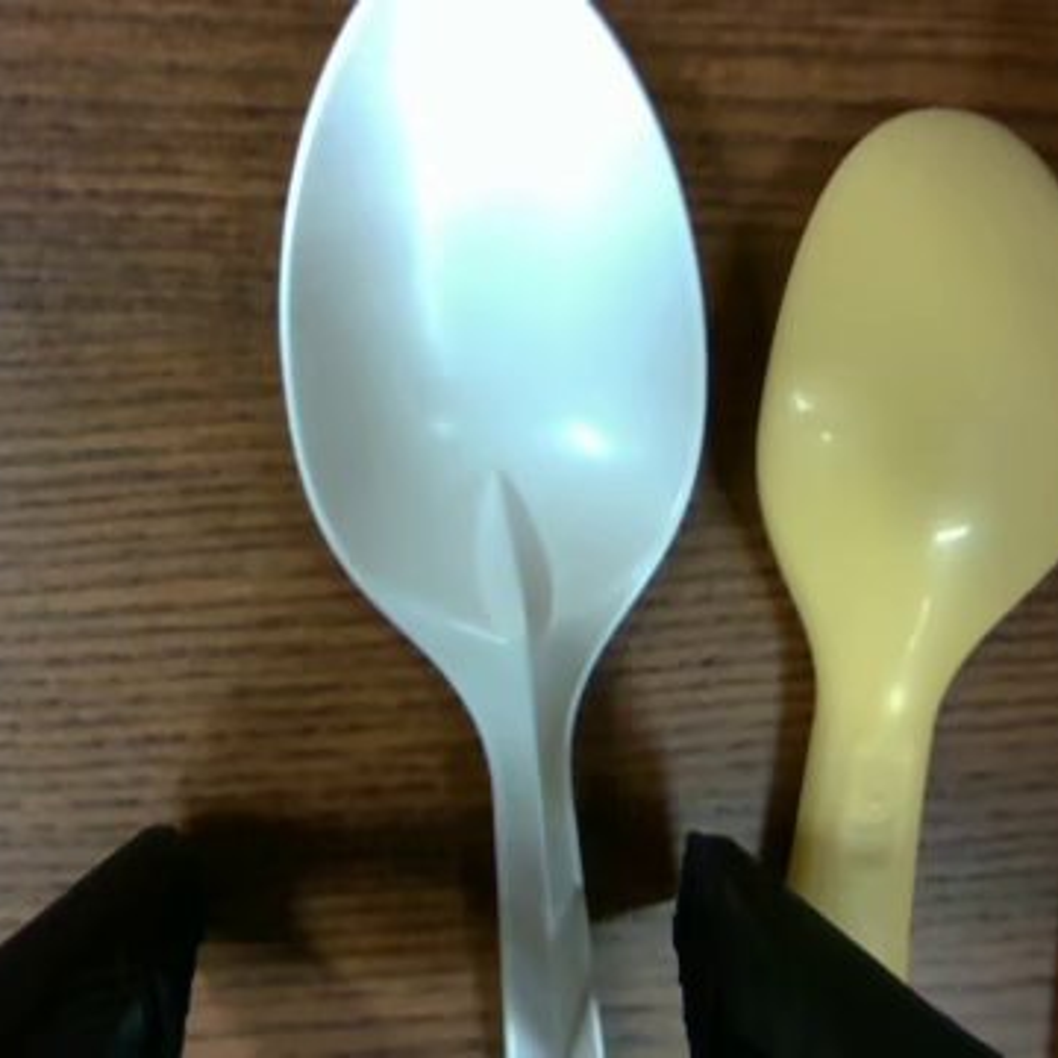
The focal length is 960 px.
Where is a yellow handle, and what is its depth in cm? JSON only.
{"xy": [865, 774], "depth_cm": 9.5}
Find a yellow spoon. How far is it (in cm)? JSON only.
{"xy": [936, 430], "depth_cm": 8.7}
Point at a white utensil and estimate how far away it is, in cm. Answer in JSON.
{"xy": [492, 304], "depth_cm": 8.2}
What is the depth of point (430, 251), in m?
0.08
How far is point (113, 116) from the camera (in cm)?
8.9
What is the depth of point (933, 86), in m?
0.09
